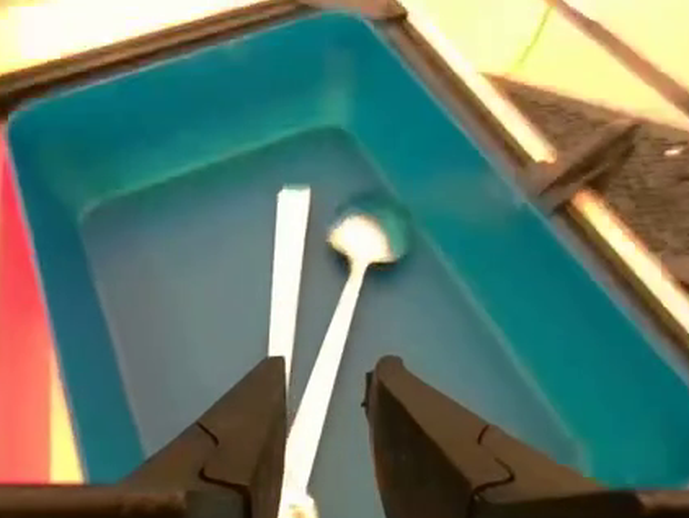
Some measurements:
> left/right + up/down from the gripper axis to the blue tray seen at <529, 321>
9.8 centimeters to the right, 3.3 centimeters down
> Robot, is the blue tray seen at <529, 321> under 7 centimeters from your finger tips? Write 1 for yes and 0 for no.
0
